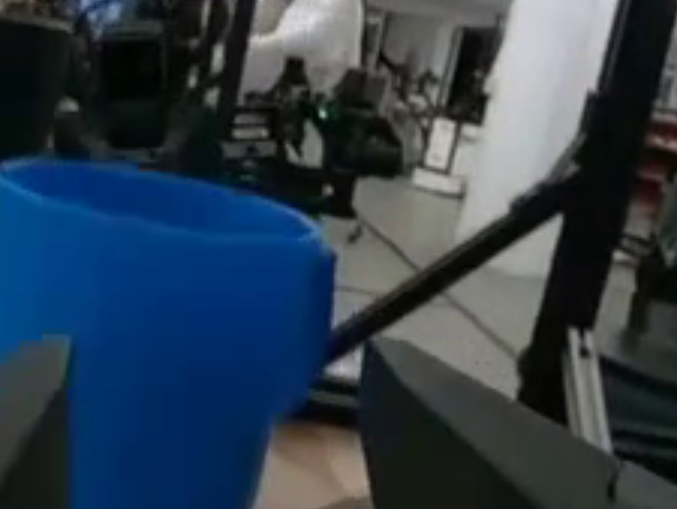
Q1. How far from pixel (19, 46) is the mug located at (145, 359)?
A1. 14.5 cm.

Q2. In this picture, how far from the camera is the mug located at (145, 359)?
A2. 20.8 cm.

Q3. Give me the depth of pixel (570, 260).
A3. 81.5 cm.

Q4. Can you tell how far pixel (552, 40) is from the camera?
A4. 499.6 cm.

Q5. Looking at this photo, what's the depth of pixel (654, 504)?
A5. 7.5 cm.

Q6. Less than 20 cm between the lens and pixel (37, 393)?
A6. Yes.

